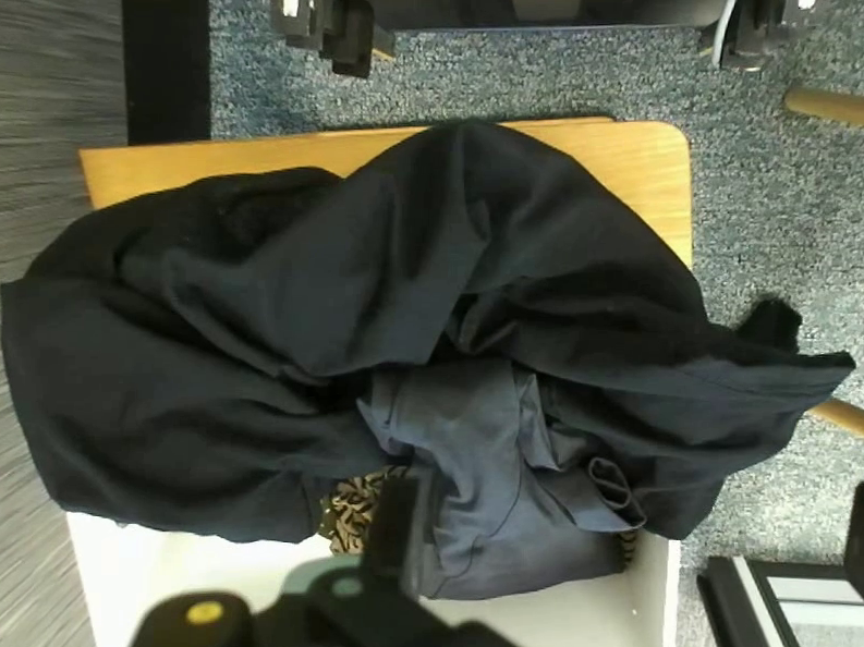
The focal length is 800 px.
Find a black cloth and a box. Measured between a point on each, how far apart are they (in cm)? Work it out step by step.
Black cloth: at (309, 294), depth ≈ 39.4 cm
Box: at (572, 632), depth ≈ 57.2 cm
Gap in the image plane ≈ 26.4 cm
Depth gap = 57.2 − 39.4 = 17.8 cm
Total distance = √(gap in the image plane² + depth gap²) = √(26.4² + 17.8²) = 31.8 cm
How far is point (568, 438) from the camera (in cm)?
47.3
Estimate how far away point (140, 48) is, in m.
0.999
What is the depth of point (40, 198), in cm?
81.9
